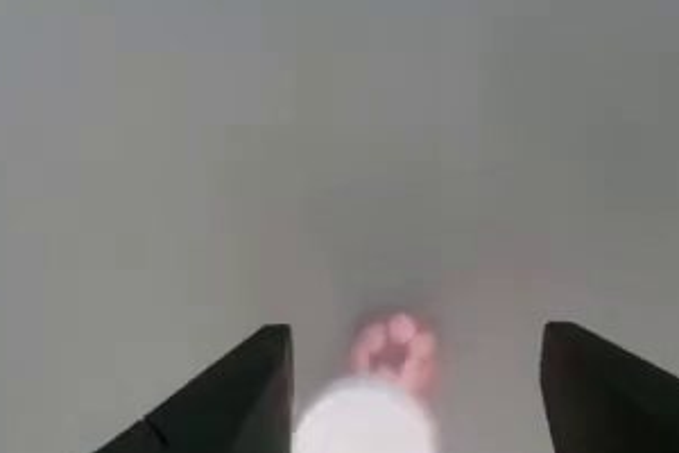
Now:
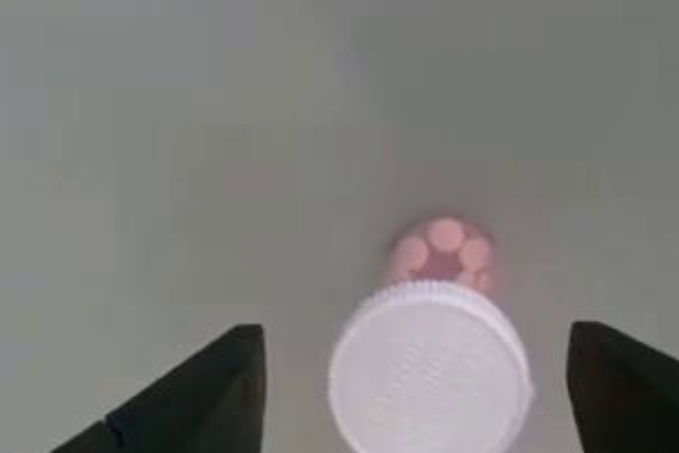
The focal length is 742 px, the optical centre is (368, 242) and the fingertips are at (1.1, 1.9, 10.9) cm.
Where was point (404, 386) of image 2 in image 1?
[351, 451]
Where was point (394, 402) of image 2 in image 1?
out of view
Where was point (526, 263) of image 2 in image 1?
[461, 353]
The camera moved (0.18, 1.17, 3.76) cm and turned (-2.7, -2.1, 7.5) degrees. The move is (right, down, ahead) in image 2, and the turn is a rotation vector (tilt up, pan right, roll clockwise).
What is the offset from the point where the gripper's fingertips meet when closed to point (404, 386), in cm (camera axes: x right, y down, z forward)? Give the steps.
Match in image 1: (351, 451)
Lens distortion: small
Corrected for the turn = (351, 451) rotated by (2.7, 2.1, -7.5) degrees = (403, 413)
Disparity in y = 413 - 386 = 27 px
Pixels from centre = 413 - 242 = 171 px
Depth = (focal length * move down - pixels from centre * move ahead) / disparity = (742 * 1.17 - 171 * 3.76) / 27 = (868.14 - 642.96) / 27 = 225.18 / 27 = 8.3 cm
Right of the camera = (x - centre x) * depth / focal length = (404 - 368) * 8.3 / 742 = 0.4 cm
Down from the camera = (y - centre y) * depth / focal length = (386 - 242) * 8.3 / 742 = 1.6 cm
Offset = (right, down, depth) - fingertips = (0.4, 1.6, 8.3) - (1.1, 1.9, 10.9) = (-0.7, -0.3, -2.6) cm
Between the fingers? maybe
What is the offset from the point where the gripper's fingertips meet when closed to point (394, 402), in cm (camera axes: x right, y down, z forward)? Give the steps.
Match in image 1: out of view, so can't triangulate
Depth by eye: about 9.3 cm
Right of the camera = (x - centre x) * depth / focal length = (394 - 368) * 9.3 / 742 = 0.3 cm
Down from the camera = (y - centre y) * depth / focal length = (402 - 242) * 9.3 / 742 = 2.0 cm
Offset = (right, down, depth) - fingertips = (0.3, 2.0, 9.3) - (1.1, 1.9, 10.9) = (-0.8, 0.1, -1.6) cm
Between the fingers? yes
